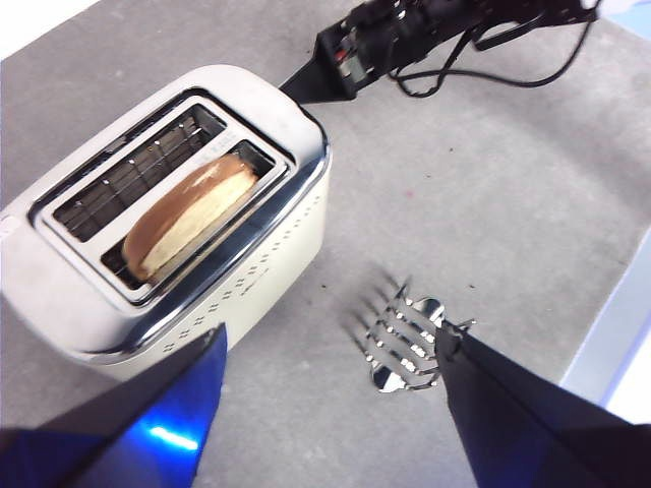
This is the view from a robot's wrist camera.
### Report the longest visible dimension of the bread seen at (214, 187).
0.099 m

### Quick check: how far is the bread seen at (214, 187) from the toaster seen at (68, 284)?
0.121 m

